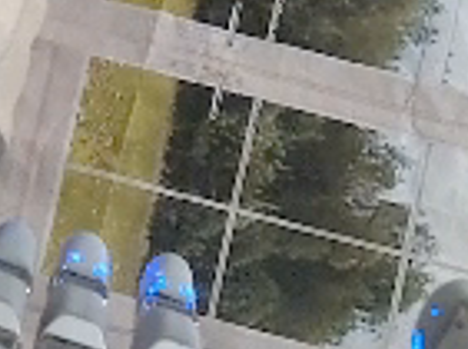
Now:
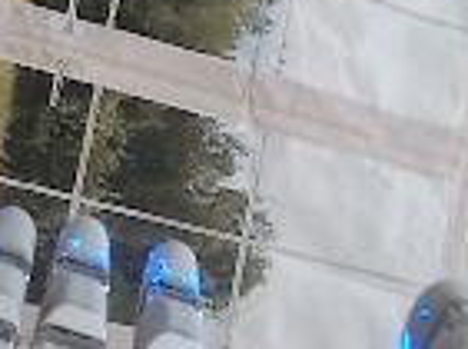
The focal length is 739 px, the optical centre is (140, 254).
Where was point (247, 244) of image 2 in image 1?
[407, 258]
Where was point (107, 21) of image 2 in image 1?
[267, 35]
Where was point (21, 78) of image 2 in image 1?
[182, 92]
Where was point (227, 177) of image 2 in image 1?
[387, 190]
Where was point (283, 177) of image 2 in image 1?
[448, 190]
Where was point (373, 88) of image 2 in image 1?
out of view
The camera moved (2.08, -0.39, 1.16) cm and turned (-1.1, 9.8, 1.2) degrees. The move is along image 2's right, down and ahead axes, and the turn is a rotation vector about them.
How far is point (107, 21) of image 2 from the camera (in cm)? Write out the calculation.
Match in image 1: (267, 35)
Lens distortion: small, but non-square pixels can throw off triangulation
Estimated depth ≈ 53.8 cm
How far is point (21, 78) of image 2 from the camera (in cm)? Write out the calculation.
Match in image 1: (182, 92)
Lens distortion: small, but non-square pixels can throw off triangulation
Estimated depth ≈ 52.5 cm
